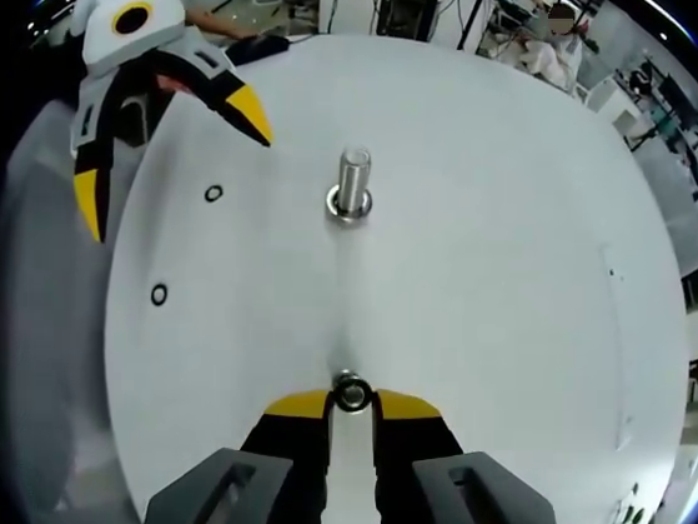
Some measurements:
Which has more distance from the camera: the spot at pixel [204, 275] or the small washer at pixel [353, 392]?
The spot at pixel [204, 275].
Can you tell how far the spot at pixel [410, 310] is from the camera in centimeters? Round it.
19 centimetres.
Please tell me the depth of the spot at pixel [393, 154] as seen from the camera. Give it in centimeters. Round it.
24 centimetres.
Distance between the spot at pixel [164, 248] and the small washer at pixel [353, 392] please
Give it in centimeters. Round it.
19 centimetres.
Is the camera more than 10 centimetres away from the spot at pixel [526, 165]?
Yes.
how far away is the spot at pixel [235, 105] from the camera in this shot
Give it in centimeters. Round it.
14 centimetres.
